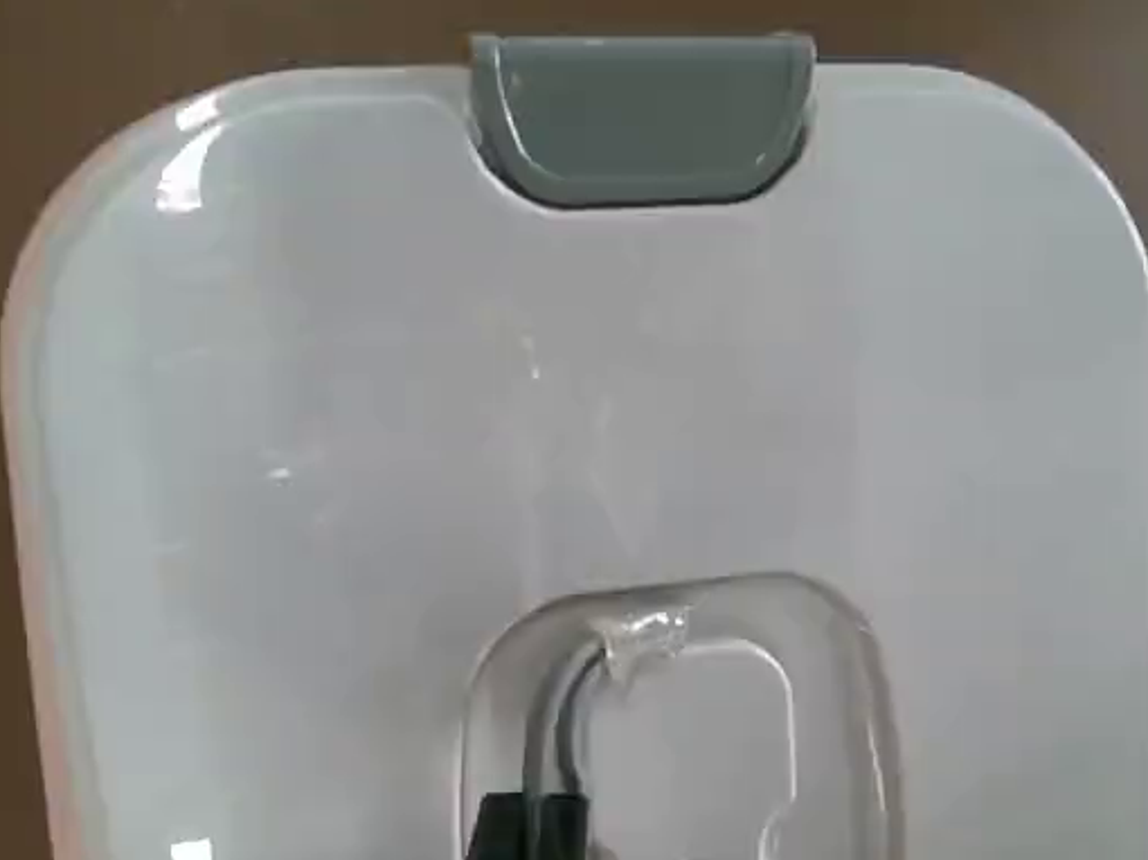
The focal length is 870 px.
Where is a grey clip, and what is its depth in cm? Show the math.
Location: (642, 120)
Endpoints: (476, 121), (806, 121)
Apparent size = 806 - 476 = 330 px
Physical size ≈ 6.4 cm
Depth = focal length * physical size / apparent size = 870 * 6.4 / 330 = 16.9 cm
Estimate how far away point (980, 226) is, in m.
0.185
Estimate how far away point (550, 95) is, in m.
0.160
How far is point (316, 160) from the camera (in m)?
0.158
